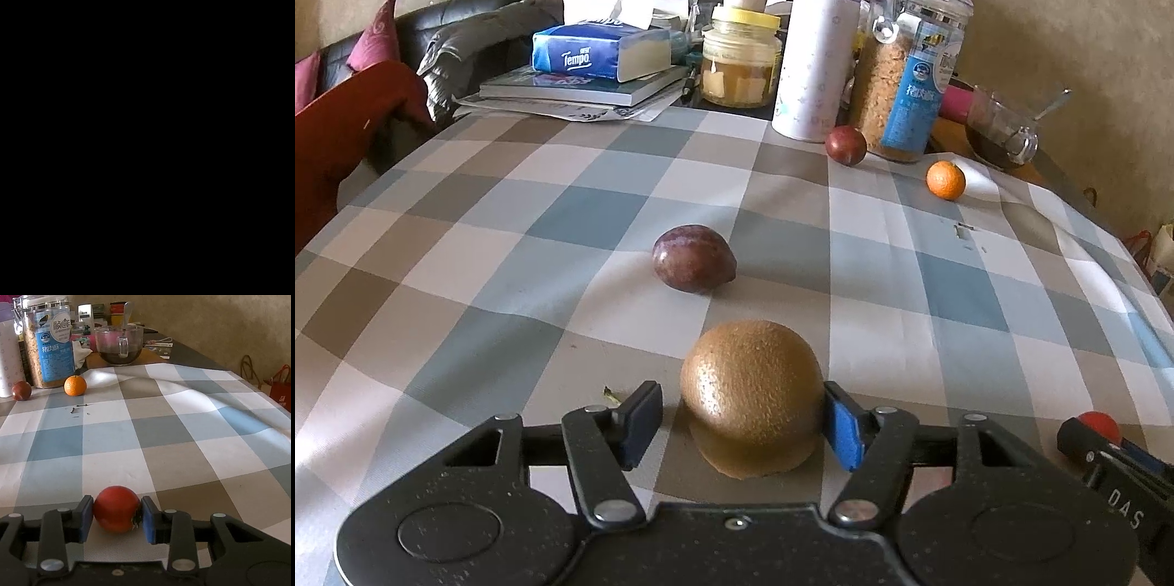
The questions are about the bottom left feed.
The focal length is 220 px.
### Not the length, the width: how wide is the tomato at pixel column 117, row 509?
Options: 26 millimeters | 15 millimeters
26 millimeters

